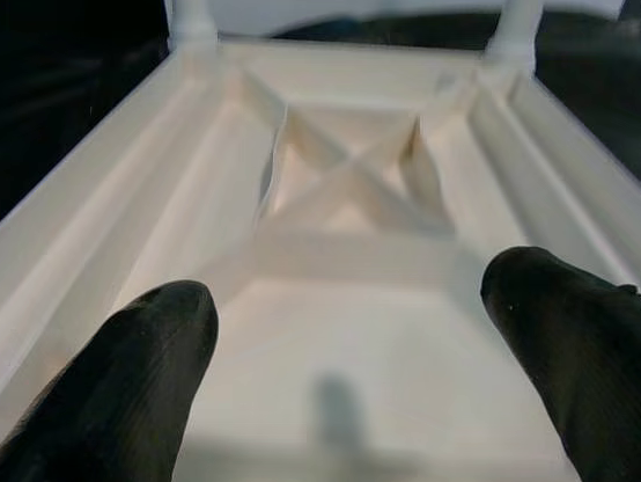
Input: how far away is the spot at (152,399) from the camera in this shot
A rough figure will do.
Output: The spot at (152,399) sits 3 in from the camera.
Input: which one closer to camera, the spot at (119,462) or the spot at (0,297)?
Output: Between the spot at (119,462) and the spot at (0,297), the one that comes first in depth is the spot at (119,462).
Input: Nearer to camera: the spot at (184,355), or the spot at (454,123)?
Output: For the spot at (184,355) versus the spot at (454,123), closer to the camera is the spot at (184,355).
